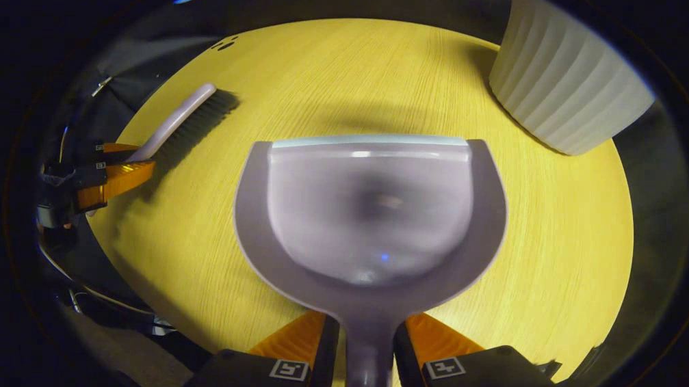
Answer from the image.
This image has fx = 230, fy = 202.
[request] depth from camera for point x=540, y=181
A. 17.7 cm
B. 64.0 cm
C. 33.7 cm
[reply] A
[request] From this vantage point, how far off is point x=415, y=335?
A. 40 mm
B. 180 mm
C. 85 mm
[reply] C
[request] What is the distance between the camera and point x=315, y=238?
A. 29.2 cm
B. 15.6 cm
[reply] B
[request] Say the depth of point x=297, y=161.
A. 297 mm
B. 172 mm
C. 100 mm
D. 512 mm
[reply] B
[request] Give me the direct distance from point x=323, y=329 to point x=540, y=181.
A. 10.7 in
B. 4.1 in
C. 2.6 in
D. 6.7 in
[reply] A
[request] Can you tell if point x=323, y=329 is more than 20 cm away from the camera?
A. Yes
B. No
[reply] B
